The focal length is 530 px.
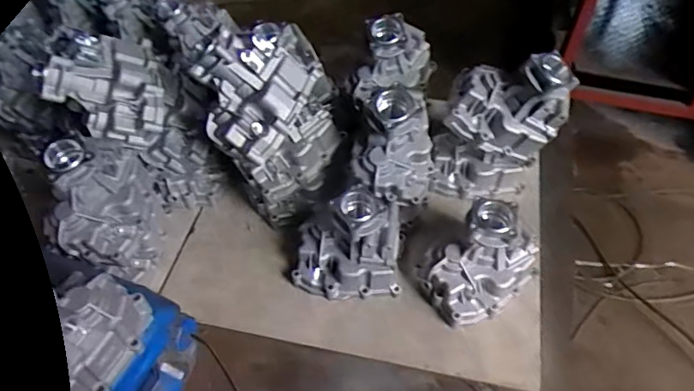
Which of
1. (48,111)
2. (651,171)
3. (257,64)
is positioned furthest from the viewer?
(651,171)

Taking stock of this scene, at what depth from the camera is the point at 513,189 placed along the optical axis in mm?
1297

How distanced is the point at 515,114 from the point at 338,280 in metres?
0.52

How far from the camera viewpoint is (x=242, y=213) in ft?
4.21

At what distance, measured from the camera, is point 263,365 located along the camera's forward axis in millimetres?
1064

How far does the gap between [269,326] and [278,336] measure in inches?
1.17

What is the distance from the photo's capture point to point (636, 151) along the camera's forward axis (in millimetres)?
1976

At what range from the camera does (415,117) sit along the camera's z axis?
1044 mm

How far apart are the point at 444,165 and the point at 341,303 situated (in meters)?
0.42

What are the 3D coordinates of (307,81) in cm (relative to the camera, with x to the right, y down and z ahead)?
(-8.0, -23.1, 107.6)

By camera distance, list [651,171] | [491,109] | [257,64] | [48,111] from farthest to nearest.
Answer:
1. [651,171]
2. [48,111]
3. [491,109]
4. [257,64]

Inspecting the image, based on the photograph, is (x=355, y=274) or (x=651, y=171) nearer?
(x=355, y=274)

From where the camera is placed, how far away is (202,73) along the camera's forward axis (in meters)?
1.01

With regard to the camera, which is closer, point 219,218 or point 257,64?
point 257,64

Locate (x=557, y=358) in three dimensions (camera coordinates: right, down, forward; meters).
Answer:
(0.442, 0.343, 1.119)

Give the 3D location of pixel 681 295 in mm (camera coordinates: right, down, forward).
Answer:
(1009, 301, 1606)

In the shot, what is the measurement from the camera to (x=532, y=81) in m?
1.12

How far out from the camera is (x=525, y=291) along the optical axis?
3.714 ft

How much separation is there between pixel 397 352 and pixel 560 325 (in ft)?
1.32

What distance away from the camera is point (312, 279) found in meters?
1.14

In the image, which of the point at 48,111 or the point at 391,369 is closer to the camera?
the point at 391,369

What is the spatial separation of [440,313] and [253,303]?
0.39 metres

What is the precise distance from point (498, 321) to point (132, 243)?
0.76 m
